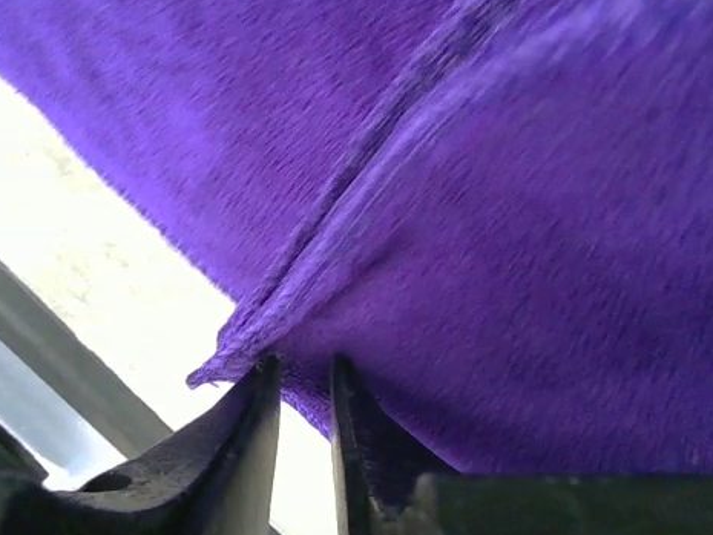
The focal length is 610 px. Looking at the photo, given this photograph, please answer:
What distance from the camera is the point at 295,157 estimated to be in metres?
0.117

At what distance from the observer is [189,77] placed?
0.118 metres

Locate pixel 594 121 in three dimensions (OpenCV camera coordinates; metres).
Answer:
(0.031, -0.019, 0.083)

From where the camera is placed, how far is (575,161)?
0.087 m

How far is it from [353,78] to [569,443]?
3.23 inches

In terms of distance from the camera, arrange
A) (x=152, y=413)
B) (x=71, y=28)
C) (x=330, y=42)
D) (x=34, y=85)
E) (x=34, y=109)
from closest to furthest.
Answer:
(x=330, y=42), (x=71, y=28), (x=34, y=85), (x=34, y=109), (x=152, y=413)

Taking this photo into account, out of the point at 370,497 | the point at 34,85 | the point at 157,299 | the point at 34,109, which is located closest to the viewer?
the point at 370,497

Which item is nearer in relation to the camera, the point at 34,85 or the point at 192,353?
the point at 34,85

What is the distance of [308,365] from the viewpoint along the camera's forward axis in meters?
0.145

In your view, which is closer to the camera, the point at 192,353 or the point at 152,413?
the point at 192,353

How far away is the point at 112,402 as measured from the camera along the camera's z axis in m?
0.331

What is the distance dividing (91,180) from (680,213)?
0.158m

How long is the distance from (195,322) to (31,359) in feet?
0.732

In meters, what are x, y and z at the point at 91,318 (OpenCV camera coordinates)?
(-0.119, 0.023, 0.263)

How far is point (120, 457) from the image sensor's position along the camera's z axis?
41.6 cm

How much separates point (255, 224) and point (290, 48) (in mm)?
45

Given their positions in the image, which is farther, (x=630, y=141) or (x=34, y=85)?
(x=34, y=85)

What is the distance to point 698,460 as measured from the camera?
10.9 cm

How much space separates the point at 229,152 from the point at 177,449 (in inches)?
2.51

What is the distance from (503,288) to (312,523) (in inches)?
8.38

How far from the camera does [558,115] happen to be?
0.084 meters

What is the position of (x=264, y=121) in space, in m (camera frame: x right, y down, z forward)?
(-0.018, -0.028, 0.115)

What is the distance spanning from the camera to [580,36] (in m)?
0.077
